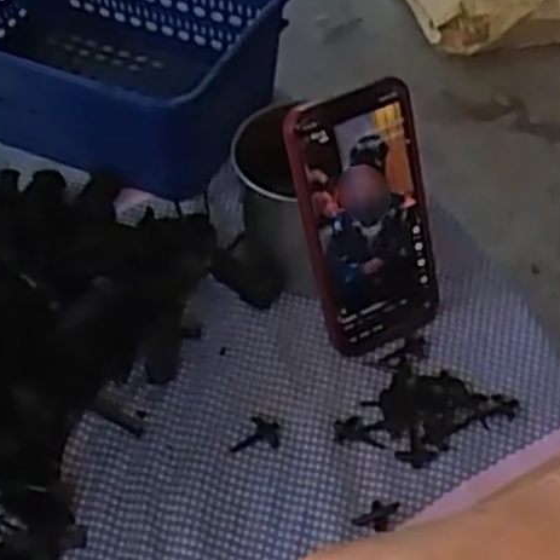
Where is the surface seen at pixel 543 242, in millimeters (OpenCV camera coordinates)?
(487, -69, 1728)

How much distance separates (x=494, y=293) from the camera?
0.63m

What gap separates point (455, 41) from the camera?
6.726 ft

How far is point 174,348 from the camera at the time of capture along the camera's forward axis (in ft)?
1.93

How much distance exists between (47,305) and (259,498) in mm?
159

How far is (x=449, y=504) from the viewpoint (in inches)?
20.32

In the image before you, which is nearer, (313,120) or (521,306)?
(313,120)

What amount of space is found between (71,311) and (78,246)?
6.6cm

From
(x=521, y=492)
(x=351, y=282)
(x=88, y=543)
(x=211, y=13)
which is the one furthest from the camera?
(x=211, y=13)

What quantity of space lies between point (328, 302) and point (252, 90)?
0.17m

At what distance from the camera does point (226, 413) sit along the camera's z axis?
562 millimetres

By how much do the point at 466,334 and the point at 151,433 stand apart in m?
0.21

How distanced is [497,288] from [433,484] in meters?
0.16

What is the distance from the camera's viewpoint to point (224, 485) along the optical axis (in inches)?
21.09

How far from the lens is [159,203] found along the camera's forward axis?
0.68 meters

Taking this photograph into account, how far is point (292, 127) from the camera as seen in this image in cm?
52.3

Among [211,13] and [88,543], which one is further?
[211,13]

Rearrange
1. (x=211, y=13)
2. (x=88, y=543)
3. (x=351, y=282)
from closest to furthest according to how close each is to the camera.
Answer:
(x=88, y=543) → (x=351, y=282) → (x=211, y=13)

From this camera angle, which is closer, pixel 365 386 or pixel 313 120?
pixel 313 120

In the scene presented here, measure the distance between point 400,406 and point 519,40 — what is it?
166.8cm

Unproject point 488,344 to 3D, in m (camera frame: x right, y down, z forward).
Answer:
(0.132, 0.041, 0.594)

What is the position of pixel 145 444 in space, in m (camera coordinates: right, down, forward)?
(-0.079, 0.096, 0.552)

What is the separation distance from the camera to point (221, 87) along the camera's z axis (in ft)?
2.06
